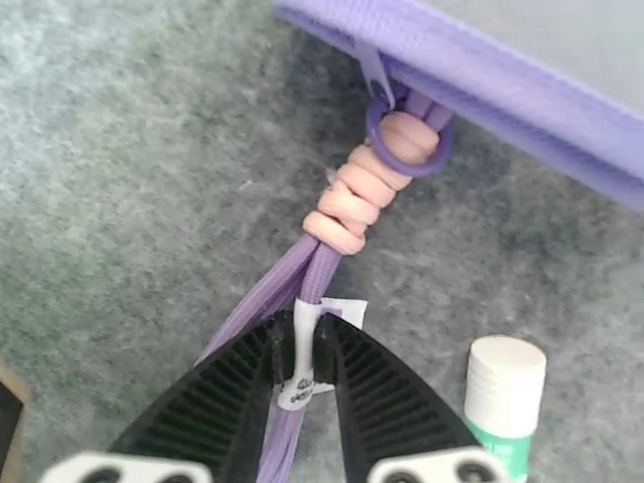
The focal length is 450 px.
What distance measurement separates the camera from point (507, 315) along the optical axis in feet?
0.442

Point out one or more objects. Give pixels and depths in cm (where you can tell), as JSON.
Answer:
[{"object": "white-capped glue stick", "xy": [503, 387], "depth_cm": 12.4}, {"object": "purple zip-pull cord", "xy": [274, 284]}]

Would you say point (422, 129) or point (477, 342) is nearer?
point (422, 129)

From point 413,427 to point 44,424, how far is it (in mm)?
125

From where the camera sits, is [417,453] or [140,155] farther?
[140,155]

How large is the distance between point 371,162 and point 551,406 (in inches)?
3.90

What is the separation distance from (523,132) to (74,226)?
0.386 ft

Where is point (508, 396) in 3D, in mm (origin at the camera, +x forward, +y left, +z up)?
(124, -48, -42)

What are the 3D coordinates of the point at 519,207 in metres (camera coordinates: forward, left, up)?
(0.125, -0.052, 0.010)

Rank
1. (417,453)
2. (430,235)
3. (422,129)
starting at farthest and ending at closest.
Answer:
(430,235) → (422,129) → (417,453)

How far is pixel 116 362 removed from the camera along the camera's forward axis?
0.139 metres

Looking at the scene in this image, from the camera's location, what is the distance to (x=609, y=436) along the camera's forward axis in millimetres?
147

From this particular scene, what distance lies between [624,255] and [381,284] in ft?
0.227

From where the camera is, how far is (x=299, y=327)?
11.9 cm

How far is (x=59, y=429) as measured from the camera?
14.6 cm

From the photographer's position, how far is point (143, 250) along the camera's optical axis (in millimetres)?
128

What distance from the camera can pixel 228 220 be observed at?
0.413 feet

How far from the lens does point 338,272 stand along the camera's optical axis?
0.130 metres
